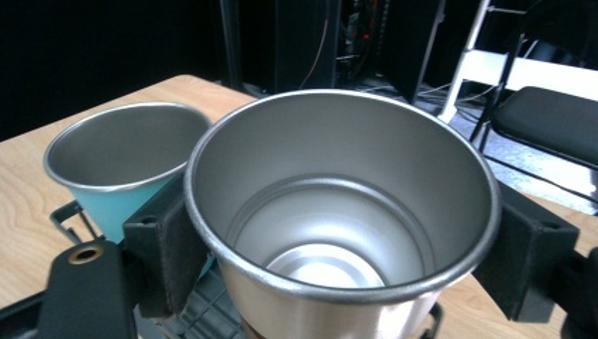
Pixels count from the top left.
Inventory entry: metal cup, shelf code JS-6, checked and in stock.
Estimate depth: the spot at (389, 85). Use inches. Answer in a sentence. The depth of the spot at (389, 85) is 80.2 inches.
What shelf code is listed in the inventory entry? Shelf code JS-6
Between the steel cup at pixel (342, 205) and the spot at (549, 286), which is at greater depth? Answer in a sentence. Of the steel cup at pixel (342, 205) and the spot at (549, 286), the camera is farther from the steel cup at pixel (342, 205).
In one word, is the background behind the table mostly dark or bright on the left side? Dark
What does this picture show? It shows a gripper holding an open metal cup over a wooden table, with another cup beside it.
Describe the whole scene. A shiny metal cup is held between the black jaws of a gripper above a light wooden table. Behind it to the left is a teal cup with a metal interior, near a dark wire rack. In the background are dark equipment, some cables on the floor and a black folding chair.
